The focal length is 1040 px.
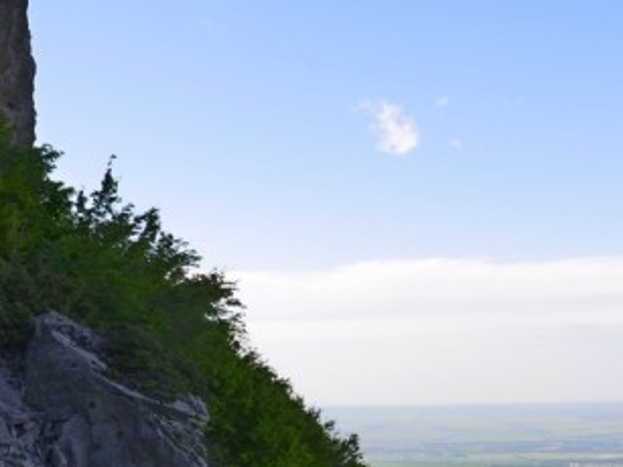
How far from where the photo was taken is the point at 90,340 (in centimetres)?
2031

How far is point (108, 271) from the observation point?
2618 cm

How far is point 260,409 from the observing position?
1303 inches

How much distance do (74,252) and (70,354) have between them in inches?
343

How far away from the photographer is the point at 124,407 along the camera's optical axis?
1791 centimetres

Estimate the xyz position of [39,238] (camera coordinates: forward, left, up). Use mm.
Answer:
(27839, 7266, -147)

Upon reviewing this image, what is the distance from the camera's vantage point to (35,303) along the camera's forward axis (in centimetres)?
2128

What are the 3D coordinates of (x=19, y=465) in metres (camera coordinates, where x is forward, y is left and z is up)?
(15.22, 4.30, -3.42)

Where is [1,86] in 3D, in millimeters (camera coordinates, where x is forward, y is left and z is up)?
(43577, 12932, 6105)

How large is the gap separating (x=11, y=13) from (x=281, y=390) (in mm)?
19982

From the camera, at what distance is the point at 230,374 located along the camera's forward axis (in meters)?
30.8

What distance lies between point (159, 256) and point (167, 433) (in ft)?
62.1

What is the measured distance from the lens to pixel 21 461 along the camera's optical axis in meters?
15.4

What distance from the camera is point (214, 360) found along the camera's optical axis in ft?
96.1

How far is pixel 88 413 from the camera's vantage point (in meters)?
17.8
